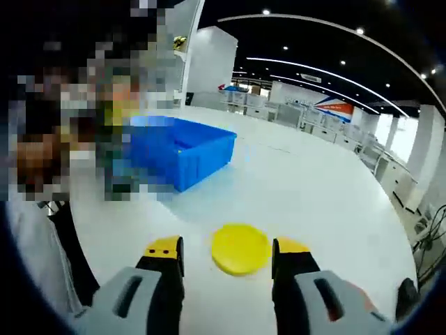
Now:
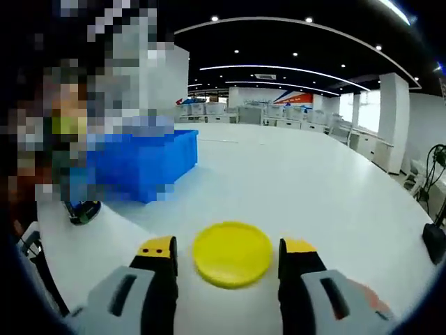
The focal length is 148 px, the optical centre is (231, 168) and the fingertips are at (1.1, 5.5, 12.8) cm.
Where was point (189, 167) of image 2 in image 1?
[222, 165]
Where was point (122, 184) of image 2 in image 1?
[160, 171]
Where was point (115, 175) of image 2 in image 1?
[155, 162]
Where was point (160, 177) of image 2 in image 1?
[196, 172]
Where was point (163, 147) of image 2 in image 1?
[202, 148]
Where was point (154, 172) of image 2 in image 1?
[191, 168]
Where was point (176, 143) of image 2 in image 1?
[215, 144]
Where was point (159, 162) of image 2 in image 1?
[197, 160]
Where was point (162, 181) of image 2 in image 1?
[196, 175]
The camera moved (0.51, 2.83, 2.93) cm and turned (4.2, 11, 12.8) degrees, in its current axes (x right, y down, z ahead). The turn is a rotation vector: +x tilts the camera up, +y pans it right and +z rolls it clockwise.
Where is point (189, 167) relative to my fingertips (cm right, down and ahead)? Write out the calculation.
Same point in image 1: (222, 165)
Lens distortion: small
Without the rotation = (222, 165) rotated by (-4.2, -11, -12.8) degrees = (194, 181)
Shift in y = 181 - 167 = 14 px
Pixels from centre = 181 - 168 = 13 px
Depth = (focal length · move down - pixels from centre · move ahead) / shift = (148 · 2.83 - 13 · 2.93) / 14 = (418.84 - 38.09) / 14 = 380.75 / 14 = 27.2 cm
Right of the camera ≈ -8.0 cm
Down from the camera ≈ 0.0 cm
Offset = (right, down, depth) - fingertips = (-8.0, 0.0, 27.2) - (1.1, 5.5, 12.8) = (-9.1, -5.5, 14.4) cm
Between the fingers? no
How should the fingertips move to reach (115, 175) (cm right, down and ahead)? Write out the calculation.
Same point in image 1: (155, 162)
Lens distortion: large, but it mostly cancels out here
Without the rotation = (155, 162) rotated by (-4.2, -11, -12.8) degrees = (116, 195)
Shift in y = 195 - 175 = 20 px
Pixels from centre = 195 - 168 = 27 px
Depth = (focal length · move down - pixels from centre · move ahead) / shift = (148 · 2.83 - 27 · 2.93) / 20 = (418.84 - 79.11) / 20 = 339.73 / 20 = 17.0 cm
Right of the camera ≈ -17.4 cm
Down from the camera ≈ 1.1 cm
Offset = (right, down, depth) - fingertips = (-17.4, 1.1, 17.0) - (1.1, 5.5, 12.8) = (-18.5, -4.4, 4.2) cm
Between the fingers? no
